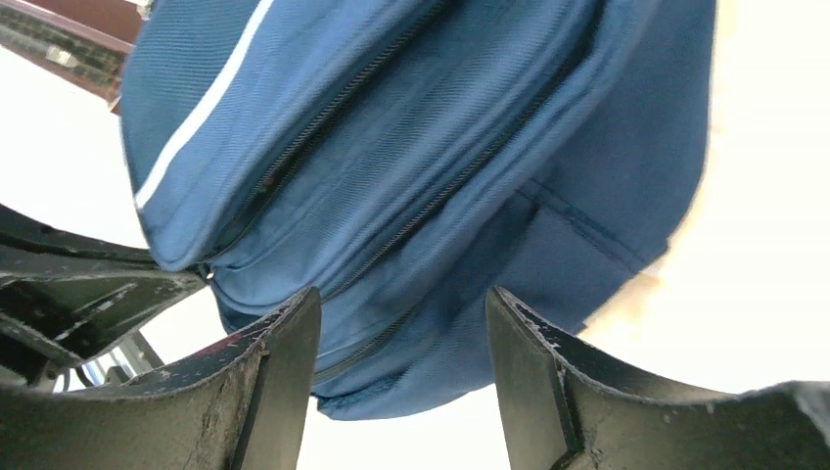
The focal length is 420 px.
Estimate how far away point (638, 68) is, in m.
0.156
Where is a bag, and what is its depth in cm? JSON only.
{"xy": [401, 154], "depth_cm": 14.9}
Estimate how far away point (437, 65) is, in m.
0.142
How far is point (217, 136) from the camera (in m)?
0.171
